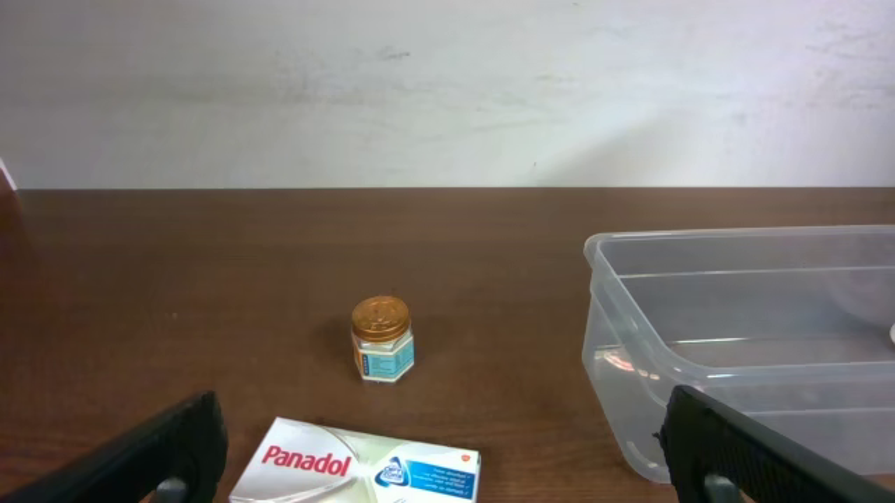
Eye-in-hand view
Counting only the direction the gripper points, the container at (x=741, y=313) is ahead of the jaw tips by 0.225 metres.
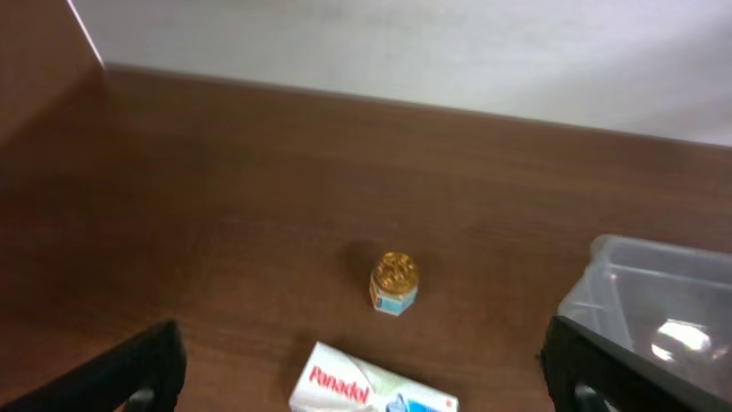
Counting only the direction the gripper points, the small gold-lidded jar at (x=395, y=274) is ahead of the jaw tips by 0.200 metres.
